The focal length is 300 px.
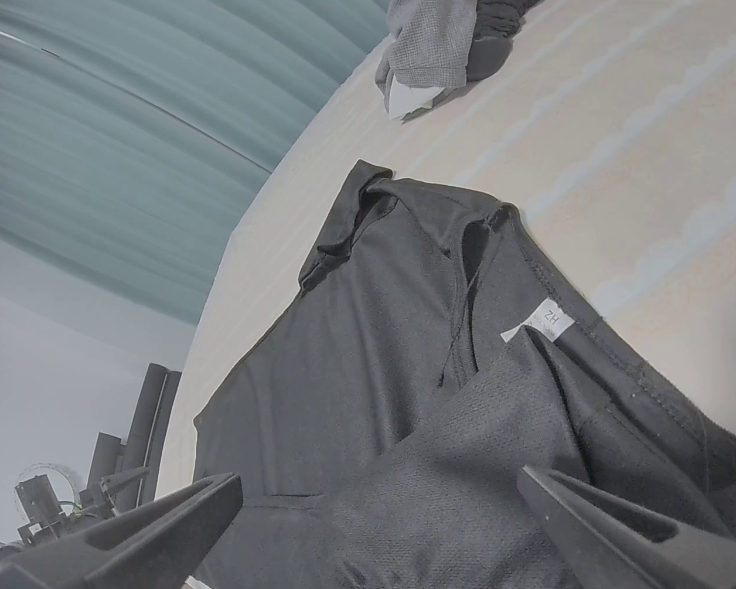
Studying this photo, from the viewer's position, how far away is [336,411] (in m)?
0.217

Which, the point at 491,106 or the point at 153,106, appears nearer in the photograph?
the point at 491,106

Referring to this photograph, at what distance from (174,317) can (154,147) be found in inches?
59.49

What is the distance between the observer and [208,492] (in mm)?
69

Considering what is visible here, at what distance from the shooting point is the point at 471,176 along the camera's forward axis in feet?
0.736

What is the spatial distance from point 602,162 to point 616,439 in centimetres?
14.8

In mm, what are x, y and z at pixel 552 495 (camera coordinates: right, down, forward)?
(49, 52, 62)

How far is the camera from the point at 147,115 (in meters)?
1.306

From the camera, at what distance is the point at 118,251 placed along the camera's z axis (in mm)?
1854

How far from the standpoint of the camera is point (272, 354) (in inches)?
14.11

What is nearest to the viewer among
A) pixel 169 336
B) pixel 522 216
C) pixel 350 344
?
pixel 522 216

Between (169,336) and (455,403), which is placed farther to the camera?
(169,336)

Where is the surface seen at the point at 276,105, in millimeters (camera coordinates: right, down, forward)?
(-455, -951, 1371)

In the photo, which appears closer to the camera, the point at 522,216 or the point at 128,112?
the point at 522,216

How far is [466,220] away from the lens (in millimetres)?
180

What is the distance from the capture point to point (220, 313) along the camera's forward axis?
828 mm

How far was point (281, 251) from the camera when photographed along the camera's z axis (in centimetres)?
54.7

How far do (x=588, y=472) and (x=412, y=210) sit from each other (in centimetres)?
20.2

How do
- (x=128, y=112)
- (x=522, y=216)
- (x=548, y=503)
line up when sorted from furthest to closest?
(x=128, y=112) > (x=522, y=216) > (x=548, y=503)

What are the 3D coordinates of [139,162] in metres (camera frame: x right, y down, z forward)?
(-1.343, -0.809, 1.479)

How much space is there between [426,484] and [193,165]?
194.5 centimetres

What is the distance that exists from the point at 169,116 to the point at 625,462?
1.984 metres

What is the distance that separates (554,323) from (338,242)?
0.731 feet
